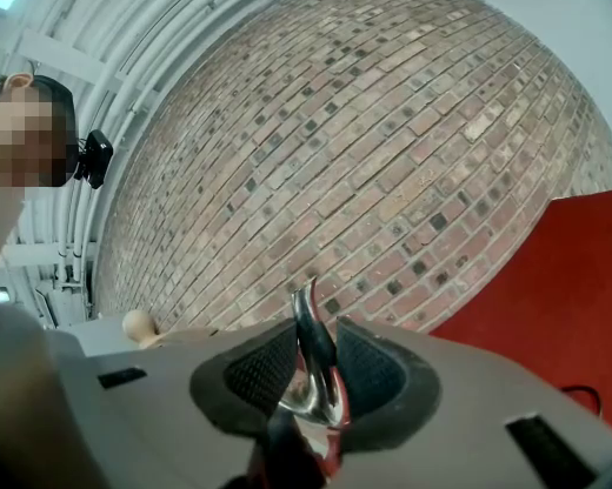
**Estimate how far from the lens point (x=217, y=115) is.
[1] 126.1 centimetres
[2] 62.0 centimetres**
2

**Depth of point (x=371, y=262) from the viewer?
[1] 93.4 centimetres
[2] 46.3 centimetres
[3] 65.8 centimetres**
2

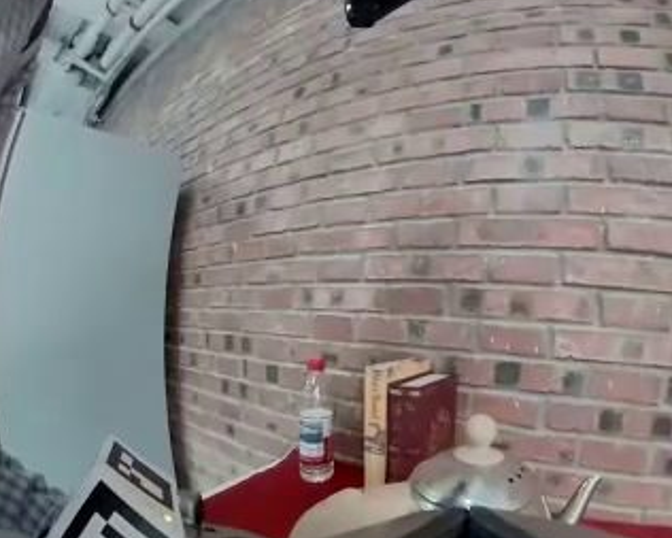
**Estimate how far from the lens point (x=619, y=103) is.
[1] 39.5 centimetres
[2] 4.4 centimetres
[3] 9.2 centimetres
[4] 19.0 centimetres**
1

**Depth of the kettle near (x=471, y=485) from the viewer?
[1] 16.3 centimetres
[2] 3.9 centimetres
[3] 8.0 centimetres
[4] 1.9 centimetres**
1

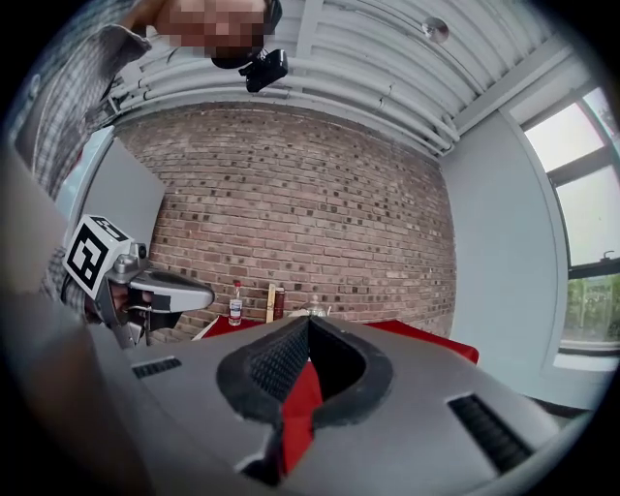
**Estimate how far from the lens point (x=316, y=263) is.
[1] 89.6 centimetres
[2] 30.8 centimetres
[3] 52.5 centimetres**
1

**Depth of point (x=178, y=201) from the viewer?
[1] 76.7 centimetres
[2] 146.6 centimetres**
1

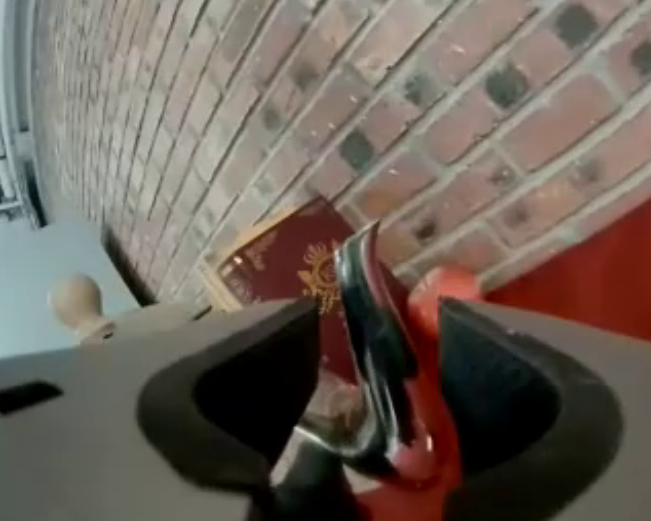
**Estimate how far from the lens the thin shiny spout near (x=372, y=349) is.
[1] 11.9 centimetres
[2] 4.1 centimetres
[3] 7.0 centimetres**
1

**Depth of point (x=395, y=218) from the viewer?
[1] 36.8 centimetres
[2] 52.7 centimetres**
1

